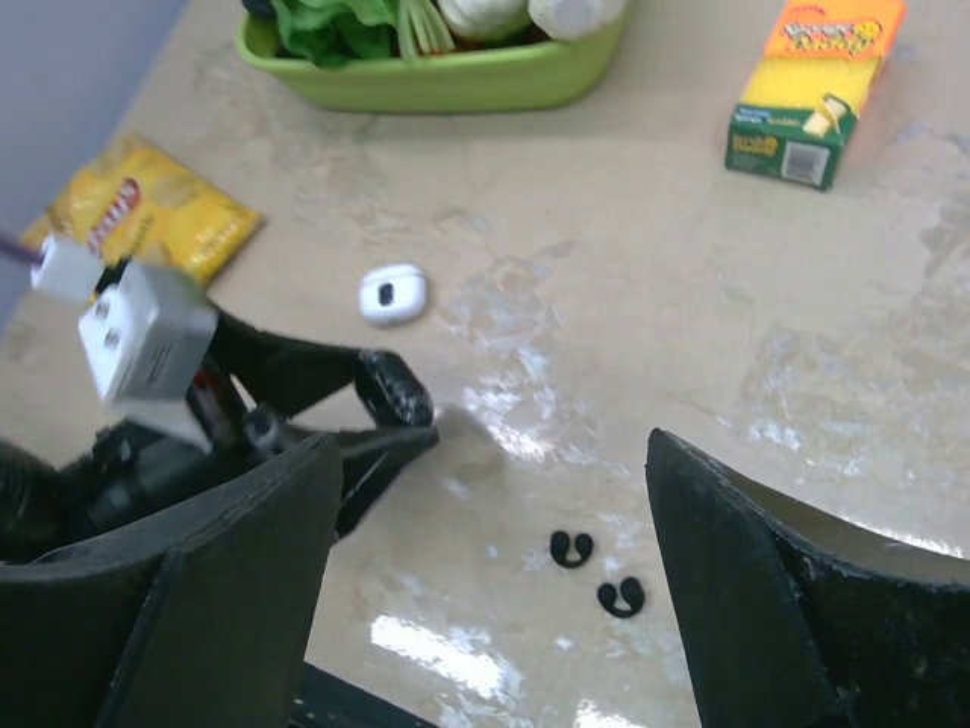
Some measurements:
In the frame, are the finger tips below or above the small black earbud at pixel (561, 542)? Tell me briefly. In the frame, the finger tips are above the small black earbud at pixel (561, 542).
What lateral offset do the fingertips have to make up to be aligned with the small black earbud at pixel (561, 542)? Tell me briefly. Maybe 4.1 cm right.
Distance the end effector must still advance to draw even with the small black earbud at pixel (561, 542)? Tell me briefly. About 7.4 cm, forward only.
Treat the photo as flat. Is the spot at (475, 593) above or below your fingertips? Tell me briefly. In the photo, the spot at (475, 593) is below the fingertips.
